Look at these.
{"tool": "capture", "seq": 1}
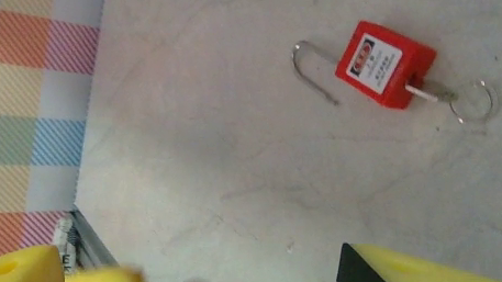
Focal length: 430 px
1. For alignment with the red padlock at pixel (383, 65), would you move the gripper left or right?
Right
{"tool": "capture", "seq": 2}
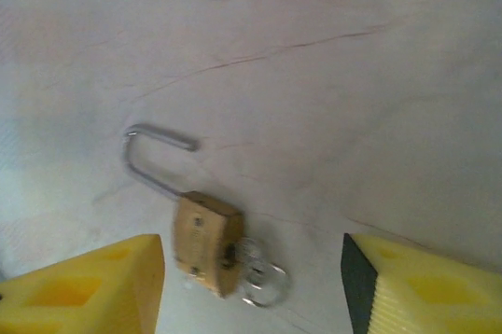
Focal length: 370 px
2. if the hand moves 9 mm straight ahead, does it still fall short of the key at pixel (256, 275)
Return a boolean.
True
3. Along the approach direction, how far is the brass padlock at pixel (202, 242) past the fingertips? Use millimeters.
25 mm
